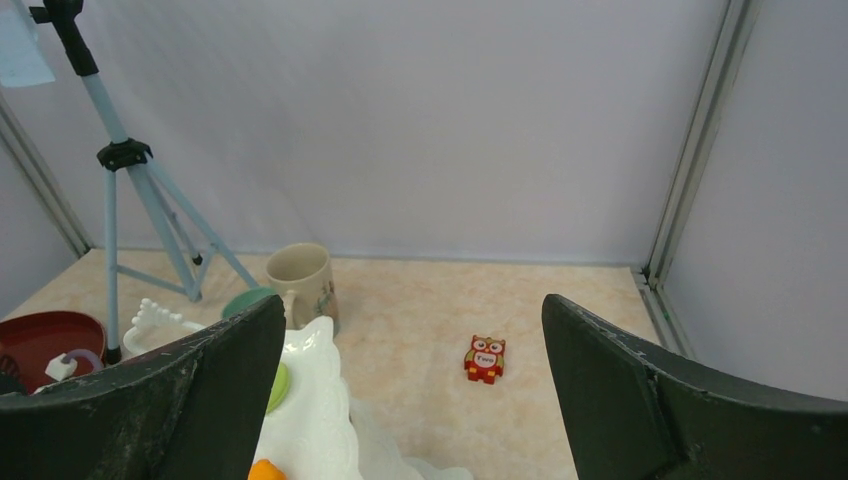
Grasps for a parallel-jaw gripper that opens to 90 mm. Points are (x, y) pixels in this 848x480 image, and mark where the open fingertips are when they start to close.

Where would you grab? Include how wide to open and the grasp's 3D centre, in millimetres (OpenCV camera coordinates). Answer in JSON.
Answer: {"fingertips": [[459, 357], [510, 366]], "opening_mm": 73, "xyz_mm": [87, 170, 620]}

